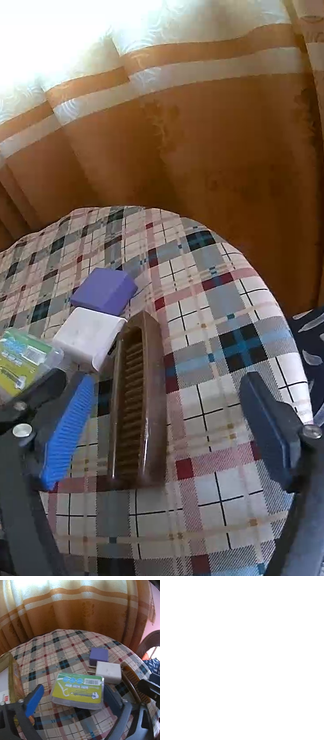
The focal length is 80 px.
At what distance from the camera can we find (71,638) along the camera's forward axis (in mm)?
230

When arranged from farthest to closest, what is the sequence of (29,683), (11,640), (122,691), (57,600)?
(11,640) → (57,600) → (29,683) → (122,691)

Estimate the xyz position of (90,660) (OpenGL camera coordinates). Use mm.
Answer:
(23, -1, -155)

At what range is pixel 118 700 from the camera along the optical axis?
6.5cm

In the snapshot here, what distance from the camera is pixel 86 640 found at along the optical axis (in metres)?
0.22

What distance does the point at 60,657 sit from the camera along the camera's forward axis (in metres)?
0.18

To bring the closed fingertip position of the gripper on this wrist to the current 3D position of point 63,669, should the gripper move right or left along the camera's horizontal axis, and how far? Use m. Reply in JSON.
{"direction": "left", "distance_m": 0.023}

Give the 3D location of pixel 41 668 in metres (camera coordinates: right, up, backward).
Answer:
(-0.091, -0.020, -0.163)

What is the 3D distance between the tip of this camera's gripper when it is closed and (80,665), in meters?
0.05

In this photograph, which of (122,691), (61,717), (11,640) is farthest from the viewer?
(11,640)

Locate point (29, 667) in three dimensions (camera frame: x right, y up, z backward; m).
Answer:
(-0.134, -0.017, -0.168)

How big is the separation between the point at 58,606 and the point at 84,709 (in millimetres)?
373

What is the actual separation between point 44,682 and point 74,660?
0.277 feet

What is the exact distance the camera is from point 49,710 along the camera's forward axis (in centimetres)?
9.9

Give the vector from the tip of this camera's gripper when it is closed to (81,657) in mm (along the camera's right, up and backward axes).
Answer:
(16, 49, -52)

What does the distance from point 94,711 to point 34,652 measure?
0.22 meters

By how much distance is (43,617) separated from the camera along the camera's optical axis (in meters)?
0.33

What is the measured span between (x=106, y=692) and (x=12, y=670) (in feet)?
0.58

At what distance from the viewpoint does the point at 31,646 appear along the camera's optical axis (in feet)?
0.74

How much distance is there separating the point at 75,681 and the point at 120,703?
69mm

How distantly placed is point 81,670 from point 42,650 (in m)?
0.14

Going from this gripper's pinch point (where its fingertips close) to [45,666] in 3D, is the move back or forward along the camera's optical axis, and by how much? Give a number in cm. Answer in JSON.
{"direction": "forward", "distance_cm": 3.9}

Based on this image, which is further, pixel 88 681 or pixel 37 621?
pixel 37 621

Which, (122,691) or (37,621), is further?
(37,621)

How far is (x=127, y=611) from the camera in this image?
25.3 cm

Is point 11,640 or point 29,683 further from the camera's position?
point 11,640

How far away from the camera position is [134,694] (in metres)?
0.10
